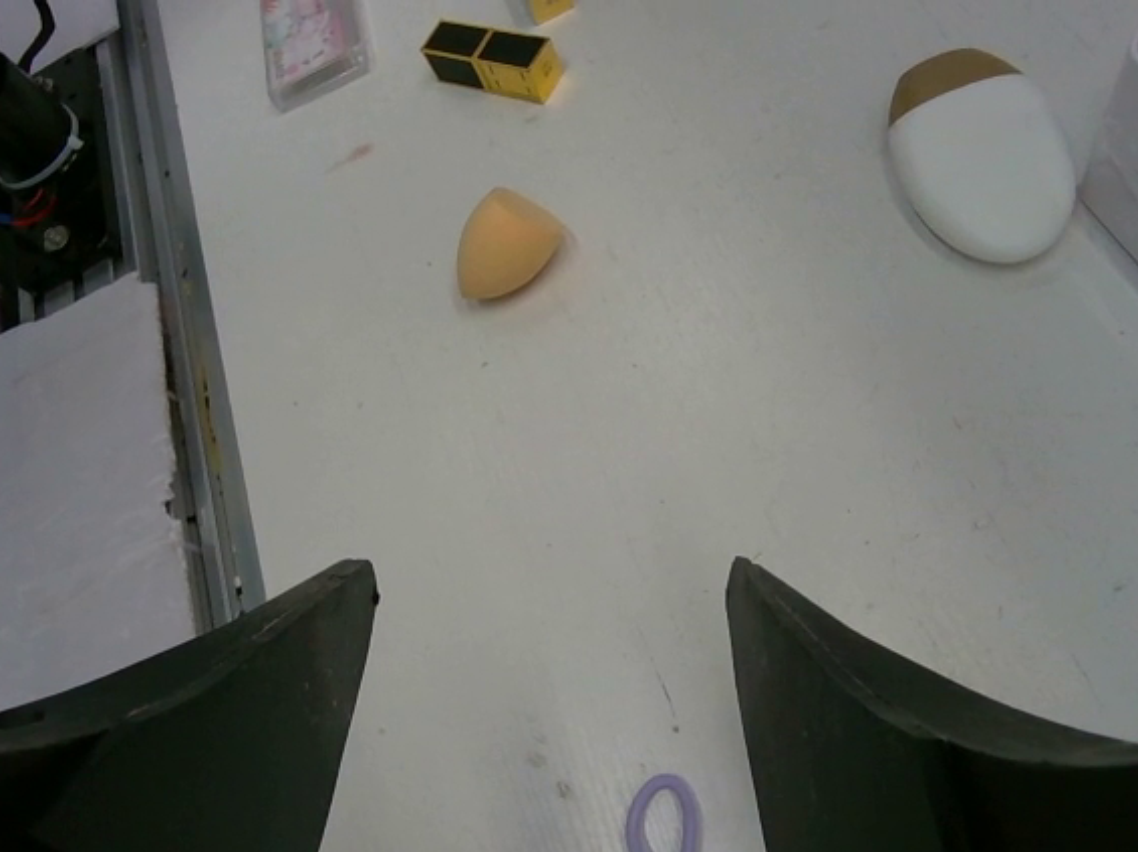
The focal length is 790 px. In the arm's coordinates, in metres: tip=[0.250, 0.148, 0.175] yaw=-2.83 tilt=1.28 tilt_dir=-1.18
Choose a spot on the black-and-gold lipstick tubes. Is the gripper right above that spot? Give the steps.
Black-and-gold lipstick tubes: pixel (492, 57)
Going straight down, the gripper lands at: (679, 698)
Gap right in the picture ≈ -0.080 m
Gap up in the picture ≈ 0.321 m
Picture right, in the arm's axes = (cos(yaw), sin(yaw)) = (cos(-2.83), sin(-2.83)) = (-0.952, -0.307)
Picture up, in the arm's axes = (-sin(yaw), cos(yaw)) = (0.307, -0.952)
Move = gap right × picture right + gap up × picture up = -0.080 × (-0.952, -0.307) + 0.321 × (0.307, -0.952) = (0.175, -0.281) m
New position = tip + move = (0.250, 0.148) + (0.175, -0.281) = (0.425, -0.133) m
Length of the move = √(0.175² + (-0.281)²) = 0.331 m
Lined up (within 0.02 m)? 0.331 ≥ 0.02, so no
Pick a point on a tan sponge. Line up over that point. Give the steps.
Tan sponge: pixel (506, 242)
Going straight down, the gripper lands at: (679, 698)
Gap right in the picture ≈ -0.064 m
Gap up in the picture ≈ 0.193 m
Picture right, in the arm's axes = (cos(yaw), sin(yaw)) = (cos(-2.83), sin(-2.83)) = (-0.952, -0.307)
Picture up, in the arm's axes = (-sin(yaw), cos(yaw)) = (0.307, -0.952)
Move = gap right × picture right + gap up × picture up = -0.064 × (-0.952, -0.307) + 0.193 × (0.307, -0.952) = (0.120, -0.164) m
New position = tip + move = (0.250, 0.148) + (0.120, -0.164) = (0.370, -0.016) m
Length of the move = √(0.120² + (-0.164)²) = 0.203 m
Lined up already (within 0.02 m)? 0.203 ≥ 0.02, so no
